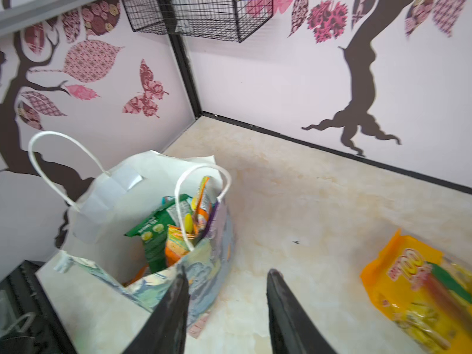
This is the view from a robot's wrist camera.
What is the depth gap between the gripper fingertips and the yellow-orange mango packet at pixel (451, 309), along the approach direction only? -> 4.3 inches
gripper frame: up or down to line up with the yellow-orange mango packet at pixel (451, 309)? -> down
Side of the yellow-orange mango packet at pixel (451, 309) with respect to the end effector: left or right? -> right
